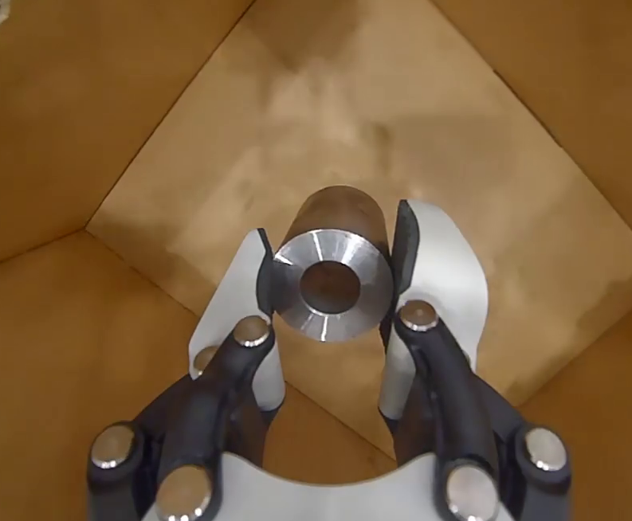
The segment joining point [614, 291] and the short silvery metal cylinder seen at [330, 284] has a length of 0.218 metres.
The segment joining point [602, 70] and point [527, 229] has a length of 0.114 metres.
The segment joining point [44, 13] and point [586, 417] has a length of 0.304 metres.
